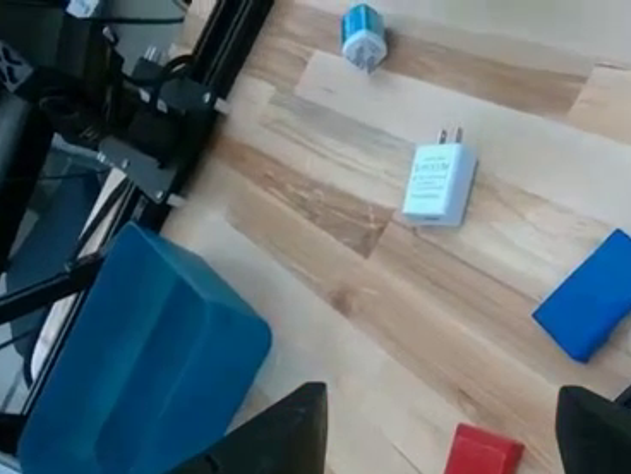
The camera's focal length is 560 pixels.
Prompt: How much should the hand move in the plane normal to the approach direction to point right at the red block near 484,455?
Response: 3.8cm right and 11.9cm down

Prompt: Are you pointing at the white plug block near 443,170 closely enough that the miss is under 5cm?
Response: yes

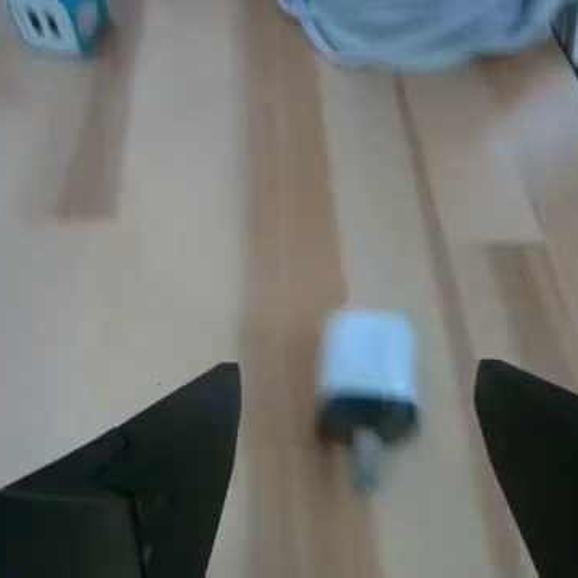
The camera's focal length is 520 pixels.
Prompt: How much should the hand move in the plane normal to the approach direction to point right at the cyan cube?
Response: 13.2cm left and 9.2cm up

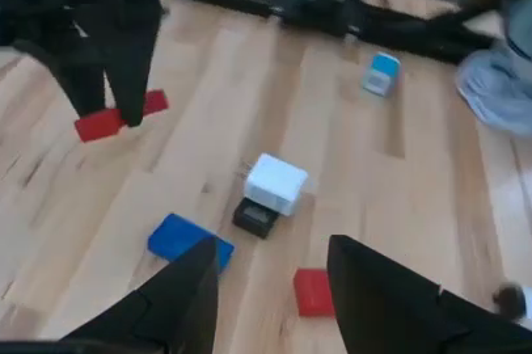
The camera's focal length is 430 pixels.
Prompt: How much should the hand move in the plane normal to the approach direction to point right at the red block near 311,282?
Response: 4.5cm right and 13.2cm down

